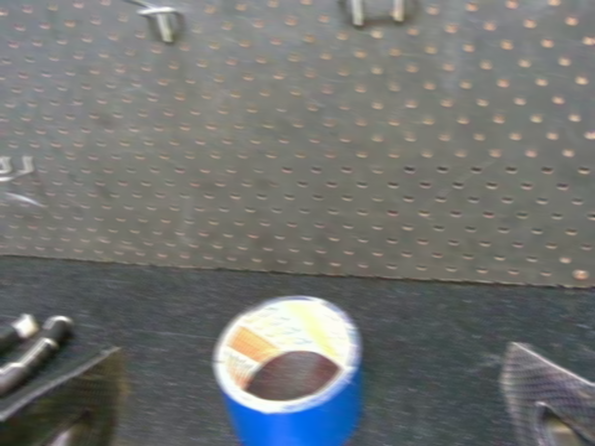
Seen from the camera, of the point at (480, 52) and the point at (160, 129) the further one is the point at (160, 129).
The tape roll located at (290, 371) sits 30cm from the camera.
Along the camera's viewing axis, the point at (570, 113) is 28cm out.
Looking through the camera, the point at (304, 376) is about 29cm away.
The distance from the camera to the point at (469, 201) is 33cm.
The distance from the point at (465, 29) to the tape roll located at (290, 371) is 27cm.
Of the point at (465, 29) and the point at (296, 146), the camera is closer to the point at (465, 29).
